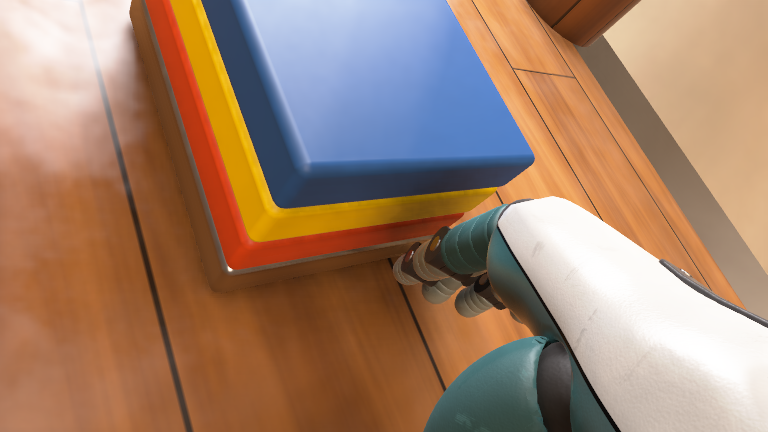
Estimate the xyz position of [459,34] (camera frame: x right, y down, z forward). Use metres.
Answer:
(0.036, -0.086, 0.232)

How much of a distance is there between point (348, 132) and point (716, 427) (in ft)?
0.393

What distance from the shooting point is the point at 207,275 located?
204 mm

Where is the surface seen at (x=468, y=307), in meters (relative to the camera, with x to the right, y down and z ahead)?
(0.038, 0.041, 0.223)

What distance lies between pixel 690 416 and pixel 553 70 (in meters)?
0.515

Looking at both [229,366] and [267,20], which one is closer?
[267,20]

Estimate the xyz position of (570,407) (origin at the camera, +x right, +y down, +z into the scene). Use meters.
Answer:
(0.032, 0.033, 0.085)

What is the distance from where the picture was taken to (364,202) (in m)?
0.180

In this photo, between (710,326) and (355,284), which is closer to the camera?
(710,326)

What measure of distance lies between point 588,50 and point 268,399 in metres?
2.047

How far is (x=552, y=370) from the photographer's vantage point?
0.092m

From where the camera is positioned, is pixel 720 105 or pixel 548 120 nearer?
pixel 548 120

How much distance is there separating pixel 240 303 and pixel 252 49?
4.26 inches

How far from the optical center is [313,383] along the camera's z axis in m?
0.211

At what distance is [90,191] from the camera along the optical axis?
20.0 centimetres

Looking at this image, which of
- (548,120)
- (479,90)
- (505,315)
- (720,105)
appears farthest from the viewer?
(720,105)

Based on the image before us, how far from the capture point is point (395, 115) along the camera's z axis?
0.570 feet

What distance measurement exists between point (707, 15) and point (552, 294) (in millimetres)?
713

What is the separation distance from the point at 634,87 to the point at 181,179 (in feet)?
6.344

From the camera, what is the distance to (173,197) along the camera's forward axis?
218mm

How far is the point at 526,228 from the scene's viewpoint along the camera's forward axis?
0.123m

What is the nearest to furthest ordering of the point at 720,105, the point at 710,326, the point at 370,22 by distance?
the point at 710,326 → the point at 370,22 → the point at 720,105

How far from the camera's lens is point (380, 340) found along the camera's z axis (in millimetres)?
240
